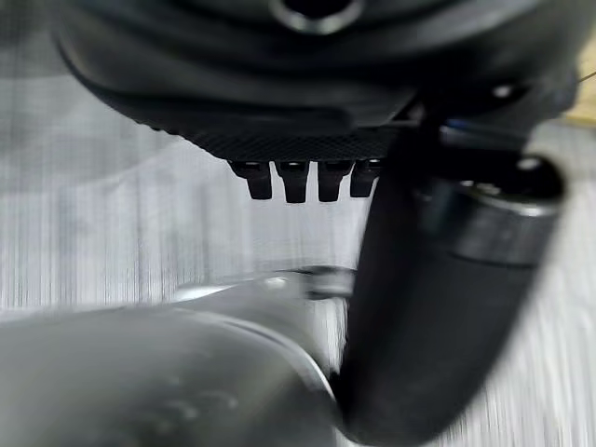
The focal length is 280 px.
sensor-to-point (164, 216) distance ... 58.9 centimeters.
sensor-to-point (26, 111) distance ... 53.8 centimeters.
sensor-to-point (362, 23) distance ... 3.9 centimeters.
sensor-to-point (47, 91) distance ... 55.2 centimeters.
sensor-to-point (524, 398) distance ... 80.0 centimeters.
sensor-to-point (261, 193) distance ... 15.6 centimeters.
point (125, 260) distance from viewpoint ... 56.0 centimeters.
